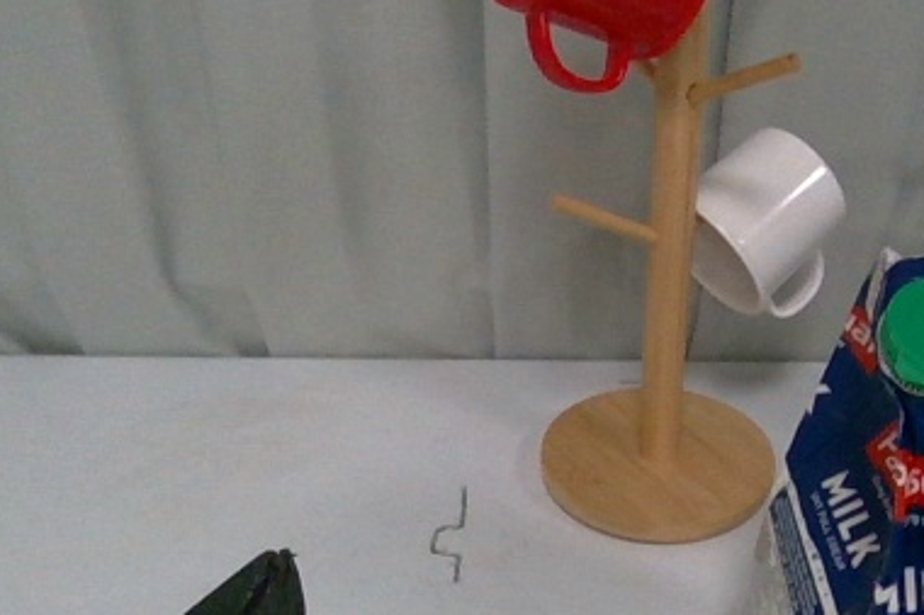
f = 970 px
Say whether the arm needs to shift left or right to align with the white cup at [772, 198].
right
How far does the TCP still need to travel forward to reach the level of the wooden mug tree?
approximately 34.1 cm
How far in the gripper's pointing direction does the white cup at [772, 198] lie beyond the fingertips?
approximately 35.7 cm
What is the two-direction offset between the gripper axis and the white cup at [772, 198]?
right: 7.7 cm and down: 9.4 cm
